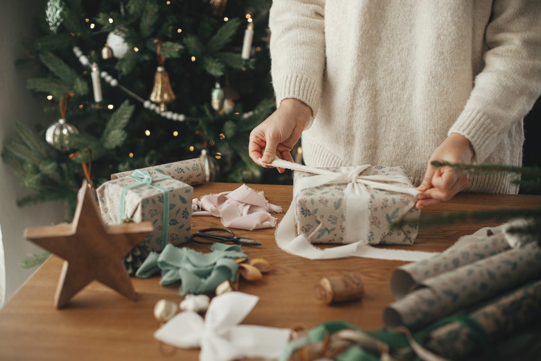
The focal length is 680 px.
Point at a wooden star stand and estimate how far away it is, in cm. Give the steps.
Location: (89, 249)
Edge pixels: (25, 230), (121, 257)
Span in the image = sqrt((121 - 25)^2 + (257 - 230)^2) = 100 px
Physical span: about 15.0 cm
Distance from the camera = focal length * physical span / span in the image = 680 * 15.0 / 100 = 102.0 cm
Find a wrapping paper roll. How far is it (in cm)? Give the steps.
Location: (449, 260)
Edge pixels: (390, 285), (504, 235)
Span in the image = sqrt((504 - 390)^2 + (285 - 235)^2) = 124 px
Physical span: about 18.4 cm
Distance from the camera = focal length * physical span / span in the image = 680 * 18.4 / 124 = 100.9 cm
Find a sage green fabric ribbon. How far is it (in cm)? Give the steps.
Location: (194, 266)
Edge pixels: (137, 270), (246, 258)
Span in the image = sqrt((246 - 137)^2 + (270 - 258)^2) = 110 px
Physical span: about 17.6 cm
Distance from the camera = focal length * physical span / span in the image = 680 * 17.6 / 110 = 108.8 cm
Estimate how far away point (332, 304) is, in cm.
103.3
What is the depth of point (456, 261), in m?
0.992
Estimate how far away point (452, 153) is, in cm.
127.9
